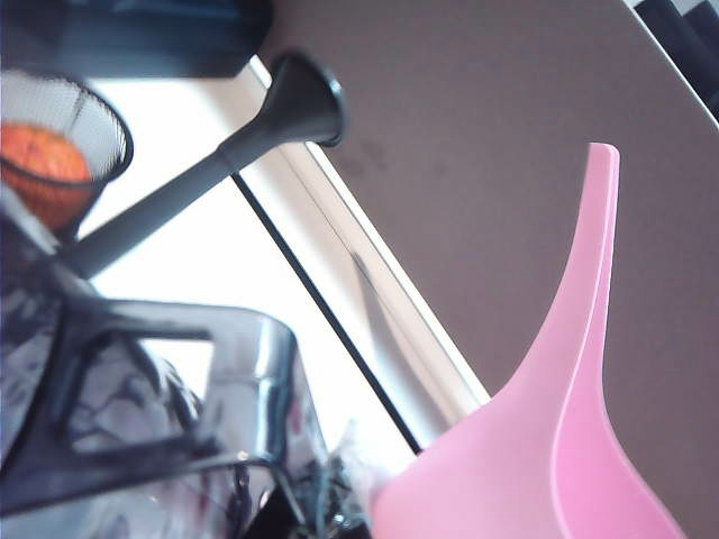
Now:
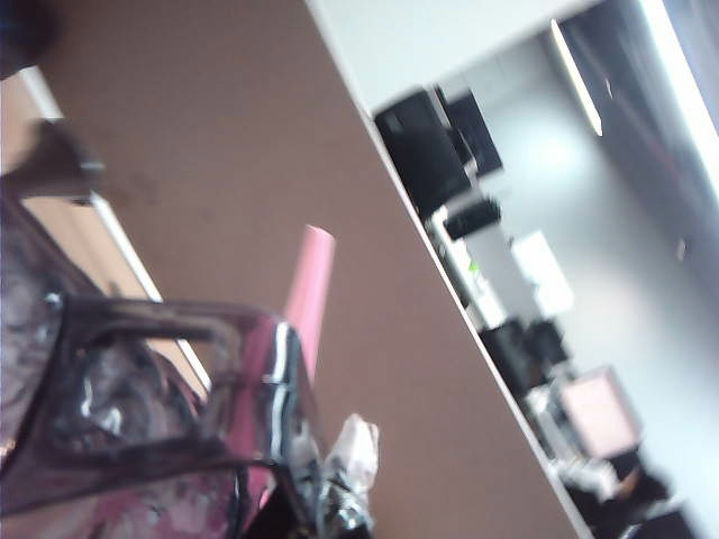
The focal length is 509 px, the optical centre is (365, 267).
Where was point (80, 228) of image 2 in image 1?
[320, 205]
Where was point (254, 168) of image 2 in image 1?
[490, 105]
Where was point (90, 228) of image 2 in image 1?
[328, 204]
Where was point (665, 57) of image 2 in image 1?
out of view
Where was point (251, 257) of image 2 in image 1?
[494, 211]
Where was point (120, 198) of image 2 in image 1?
[353, 169]
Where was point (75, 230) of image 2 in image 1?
[316, 207]
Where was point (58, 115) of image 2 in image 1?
hidden
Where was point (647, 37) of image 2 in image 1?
out of view
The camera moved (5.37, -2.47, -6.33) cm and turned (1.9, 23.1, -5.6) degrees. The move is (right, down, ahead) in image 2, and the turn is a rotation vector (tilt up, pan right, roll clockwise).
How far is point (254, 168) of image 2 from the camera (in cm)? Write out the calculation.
In image 1: (490, 105)
Lens distortion: small
Without the rotation = (490, 105) rotated by (-1.9, -23.1, 5.6) degrees = (296, 129)
Parallax in x = 296 - 254 = 42 px
Pixels from centre = 296 - 365 = -69 px
Depth = (focal length * move right - pixels from centre * move ahead) / parallax = (509 * 5.37 - (-69) * (-6.33)) / 42 = (2733.33 - 436.77) / 42 = 2296.56 / 42 = 54.7 cm
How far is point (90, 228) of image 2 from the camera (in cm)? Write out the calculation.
In image 1: (328, 204)
Lens distortion: small
Without the rotation = (328, 204) rotated by (-1.9, -23.1, 5.6) degrees = (110, 200)
Parallax in y = 200 - 228 = -28 px
Pixels from centre = 200 - 267 = -67 px
Depth = (focal length * move down - pixels from centre * move ahead) / parallax = (509 * (-2.47) - (-67) * (-6.33)) / (-28) = (-1257.23 - 424.11) / (-28) = -1681.34 / (-28) = 60.0 cm
